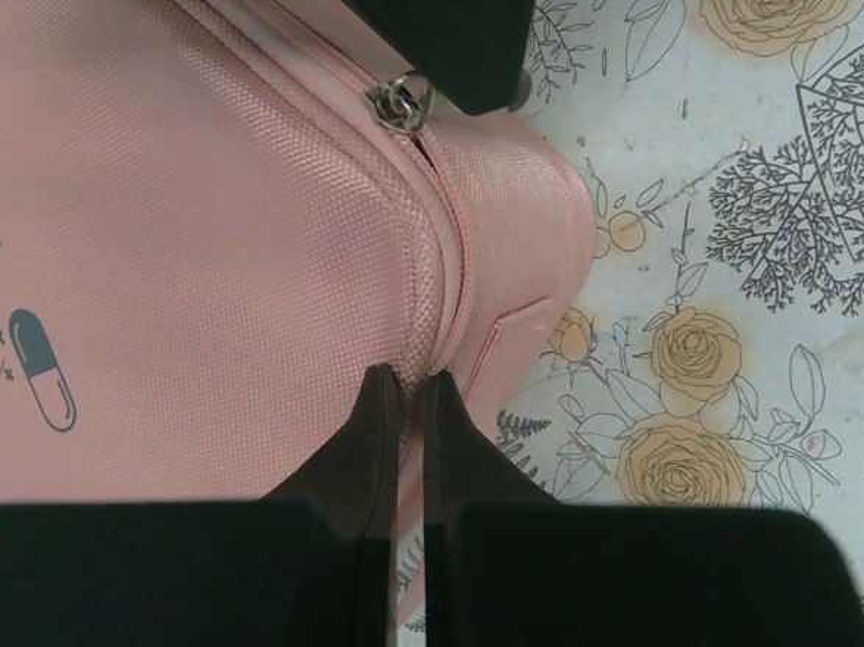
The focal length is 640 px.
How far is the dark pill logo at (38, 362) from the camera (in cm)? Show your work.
Physical span ≈ 4.1 cm
Edges: (17, 311), (66, 431)
Span in pixels = √((66 - 17)² + (431 - 311)²) = 130 px
Distance = focal length · physical span / span in pixels = 640 · 4.1 / 130 = 20.2 cm
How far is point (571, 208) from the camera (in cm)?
18.5
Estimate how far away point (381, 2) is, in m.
0.102
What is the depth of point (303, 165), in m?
0.137
